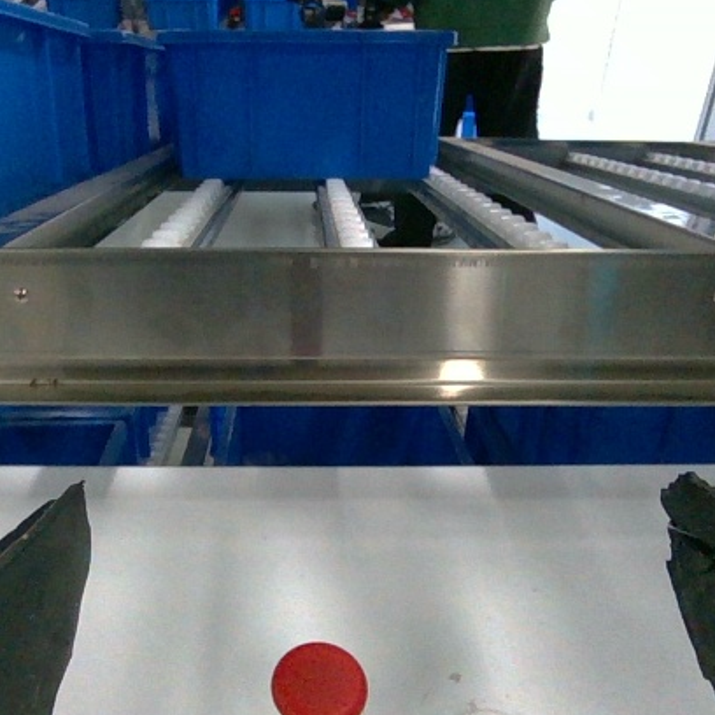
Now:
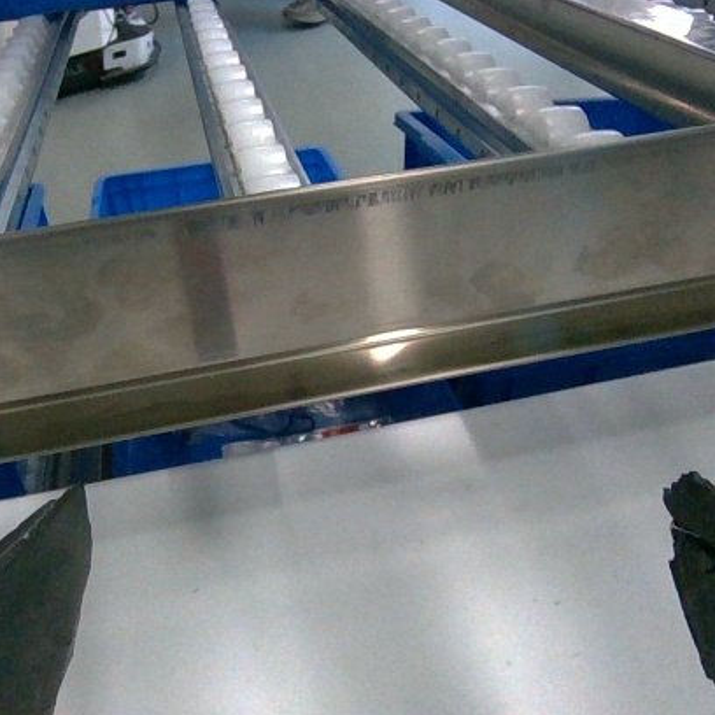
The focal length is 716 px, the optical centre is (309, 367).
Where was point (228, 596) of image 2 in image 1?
[288, 545]
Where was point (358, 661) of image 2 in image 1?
[376, 598]
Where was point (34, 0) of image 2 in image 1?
[217, 169]
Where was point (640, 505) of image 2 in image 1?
[614, 544]
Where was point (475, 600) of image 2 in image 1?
[472, 578]
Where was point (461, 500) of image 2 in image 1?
[474, 518]
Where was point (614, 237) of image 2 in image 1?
[587, 315]
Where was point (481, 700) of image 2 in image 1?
[463, 636]
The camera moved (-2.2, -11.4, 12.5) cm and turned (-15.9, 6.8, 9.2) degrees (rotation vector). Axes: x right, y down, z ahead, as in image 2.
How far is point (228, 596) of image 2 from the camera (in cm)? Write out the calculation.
Same point in image 1: (288, 545)
Lens distortion: small
With the camera's turn undone = (288, 545) rotated by (15.9, -6.8, -9.2) degrees = (216, 352)
Disparity in y = 352 - 596 = -244 px
Pixels from centre = 352 - 367 = -15 px
Depth = (focal length * move down - pixels from centre * move ahead) / disparity = (716 * (-11.4) - (-15) * 12.5) / (-244) = (-8162.4 - (-187.5)) / (-244) = -7974.9 / (-244) = 32.7 cm
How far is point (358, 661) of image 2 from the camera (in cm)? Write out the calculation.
Same point in image 1: (376, 598)
Lens distortion: small
With the camera's turn undone = (376, 598) rotated by (15.9, -6.8, -9.2) degrees = (308, 385)
Disparity in y = 385 - 661 = -276 px
Pixels from centre = 385 - 367 = 18 px
Depth = (focal length * move down - pixels from centre * move ahead) / disparity = (716 * (-11.4) - 18 * 12.5) / (-276) = (-8162.4 - 225) / (-276) = -8387.4 / (-276) = 30.4 cm
